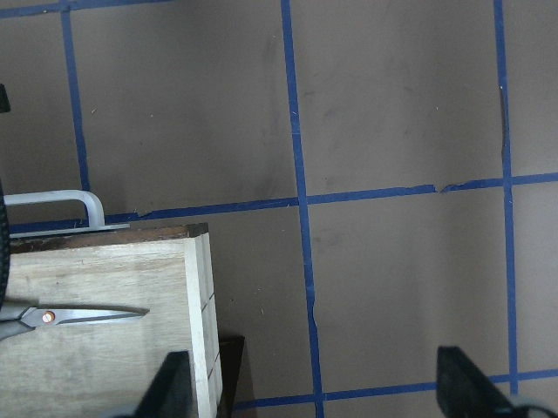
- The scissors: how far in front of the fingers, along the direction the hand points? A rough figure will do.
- 18 cm
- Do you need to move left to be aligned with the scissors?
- yes
